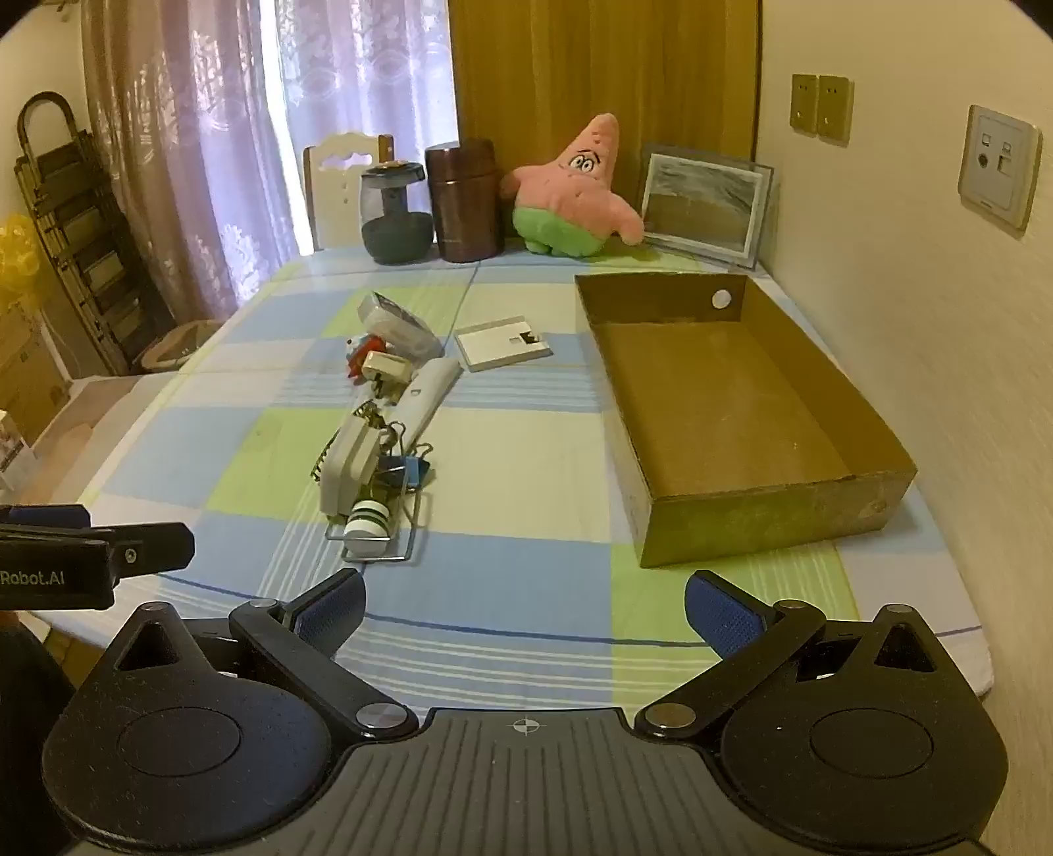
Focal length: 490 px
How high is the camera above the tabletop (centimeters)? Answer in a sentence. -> The camera is 26.9 cm above the tabletop.
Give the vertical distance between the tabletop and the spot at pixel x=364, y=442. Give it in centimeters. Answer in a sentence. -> The spot at pixel x=364, y=442 is 4.7 cm above the tabletop.
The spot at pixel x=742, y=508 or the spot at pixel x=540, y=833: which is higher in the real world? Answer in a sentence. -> The one that's higher is the spot at pixel x=540, y=833.
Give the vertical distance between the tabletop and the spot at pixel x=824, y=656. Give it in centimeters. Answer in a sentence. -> Measured up from the tabletop, the spot at pixel x=824, y=656 is at 19.1 cm.
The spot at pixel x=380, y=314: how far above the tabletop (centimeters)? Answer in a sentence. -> Relative to the tabletop, the height of the spot at pixel x=380, y=314 is 6.0 cm.
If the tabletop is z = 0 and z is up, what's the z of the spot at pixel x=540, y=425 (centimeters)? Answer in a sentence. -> Relative to the tabletop, the height of the spot at pixel x=540, y=425 is 0.0 cm.
